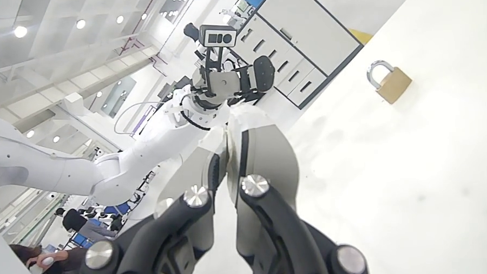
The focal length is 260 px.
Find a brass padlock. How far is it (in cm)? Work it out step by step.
Position in the image: (395, 82)
Edges: (376, 90), (397, 67)
Apparent size = √((397 − 376)² + (90 − 67)²) = 31 px
True size ≈ 4.3 cm
Distance from the camera = focal length × true size / apparent size = 260 × 4.3 / 31 = 36.1 cm
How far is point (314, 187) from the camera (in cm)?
42.1
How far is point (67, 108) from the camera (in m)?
5.22
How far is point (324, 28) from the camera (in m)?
2.31
